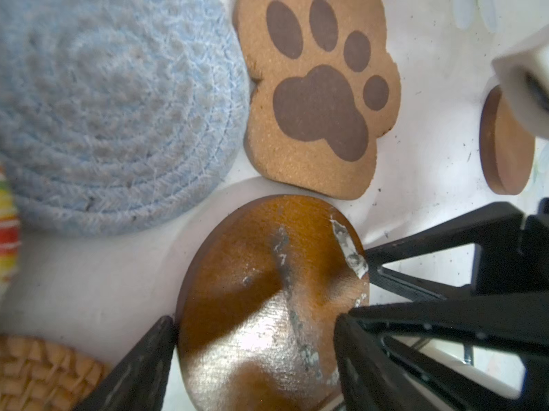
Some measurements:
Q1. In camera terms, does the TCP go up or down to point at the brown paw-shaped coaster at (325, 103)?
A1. Needs to go up.

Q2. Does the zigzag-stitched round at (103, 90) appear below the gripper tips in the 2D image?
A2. No.

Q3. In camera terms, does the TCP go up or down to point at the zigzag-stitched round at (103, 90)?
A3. Needs to go up.

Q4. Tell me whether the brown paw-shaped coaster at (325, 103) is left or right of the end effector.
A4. The answer is right.

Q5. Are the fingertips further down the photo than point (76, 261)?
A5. Yes.

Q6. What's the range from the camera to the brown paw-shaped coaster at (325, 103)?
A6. The brown paw-shaped coaster at (325, 103) sits about 5.0 inches away.

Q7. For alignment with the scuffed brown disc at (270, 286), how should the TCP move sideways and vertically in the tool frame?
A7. 0.3 inches to the right and 0.3 inches up in the end effector's frame.

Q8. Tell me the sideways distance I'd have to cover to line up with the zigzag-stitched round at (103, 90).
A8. About 2.0 inches to the left.

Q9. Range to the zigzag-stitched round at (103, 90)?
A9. Around 3.1 inches.

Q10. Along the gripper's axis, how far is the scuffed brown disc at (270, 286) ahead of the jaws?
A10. The scuffed brown disc at (270, 286): 0.6 inches.

